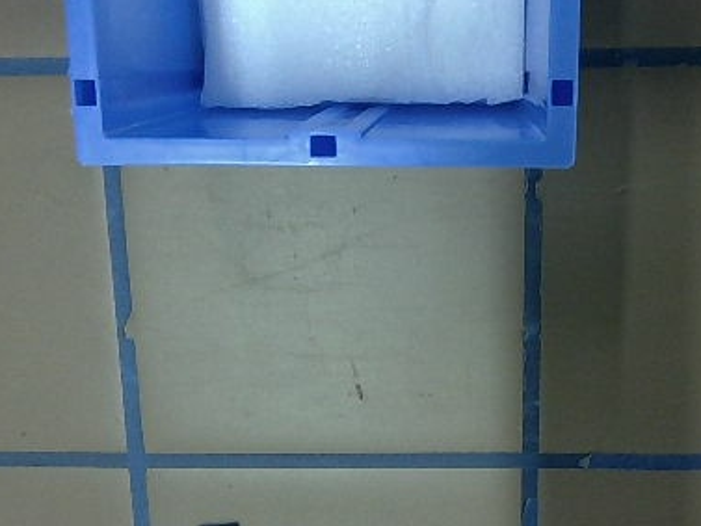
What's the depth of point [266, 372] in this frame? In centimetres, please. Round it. 52 cm
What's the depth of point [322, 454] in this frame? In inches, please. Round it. 21 in
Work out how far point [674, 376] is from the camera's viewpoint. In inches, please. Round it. 19 in
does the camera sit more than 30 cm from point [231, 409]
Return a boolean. true
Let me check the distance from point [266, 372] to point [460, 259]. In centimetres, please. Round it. 13 cm
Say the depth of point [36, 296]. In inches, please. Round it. 21 in
